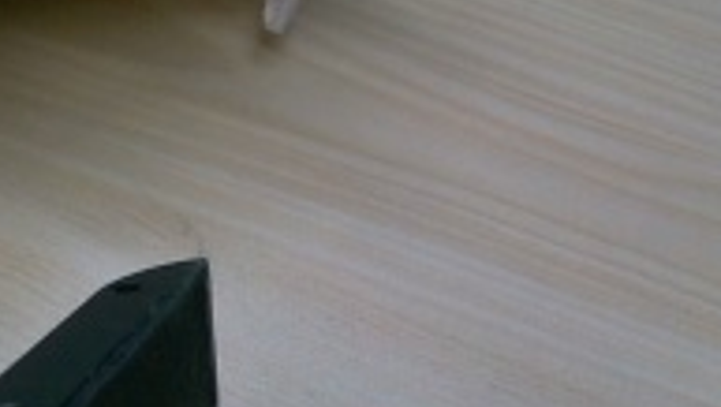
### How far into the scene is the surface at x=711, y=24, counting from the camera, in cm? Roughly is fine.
26cm

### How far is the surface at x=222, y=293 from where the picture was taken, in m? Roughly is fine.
0.18m

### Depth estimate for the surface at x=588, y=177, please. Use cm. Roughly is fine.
21cm

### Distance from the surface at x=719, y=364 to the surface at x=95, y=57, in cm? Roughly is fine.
17cm

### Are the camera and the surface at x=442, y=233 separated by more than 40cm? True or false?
false

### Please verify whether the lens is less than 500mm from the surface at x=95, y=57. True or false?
true

